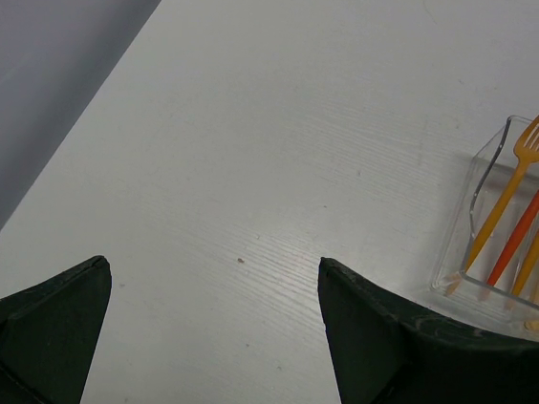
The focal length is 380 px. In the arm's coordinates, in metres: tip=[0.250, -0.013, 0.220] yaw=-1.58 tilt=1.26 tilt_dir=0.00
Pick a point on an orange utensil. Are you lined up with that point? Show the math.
Orange utensil: pixel (525, 223)
Spot straight below the gripper: (232, 325)
Error right in the image ≈ 0.253 m
Error up in the image ≈ 0.079 m
Image right, in the arm's axes = (cos(yaw), sin(yaw)) = (cos(-1.58), sin(-1.58)) = (-0.009, -1.000)
Image up, in the arm's axes = (-sin(yaw), cos(yaw)) = (1.000, -0.009)
Move = error right * image right + error up * image up = 0.253 * (-0.009, -1.000) + 0.079 * (1.000, -0.009) = (0.077, -0.254) m
New position = tip + move = (0.250, -0.013) + (0.077, -0.254) = (0.327, -0.267) m
Distance to move = sqrt(0.077^2 + (-0.254)^2) = 0.265 m
Lined up (within 0.02 m)? 0.265 >= 0.02, so no
